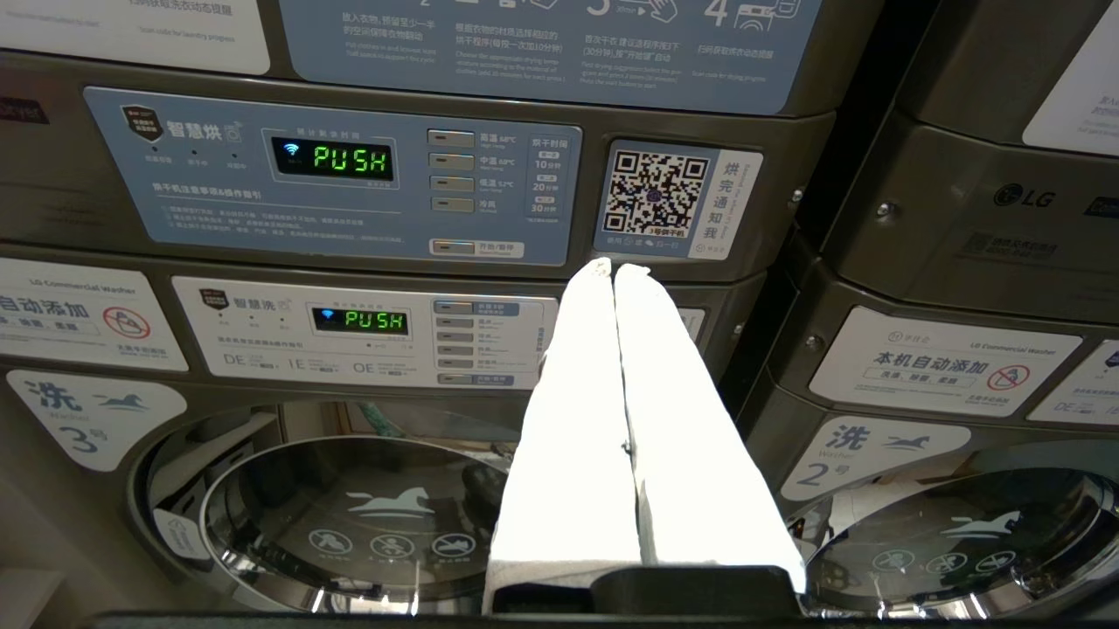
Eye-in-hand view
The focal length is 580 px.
(1) Suppose a coordinate system puts the matt white label at (903, 363) at a lower x than the QR sticker at (654, 177). Toward which image side, left or right, does x increase?
Solution: left
(2) Numbering the items starting from the image's left edge, which gets number 1, the matt white label at (903, 363) or the QR sticker at (654, 177)?
Solution: the QR sticker
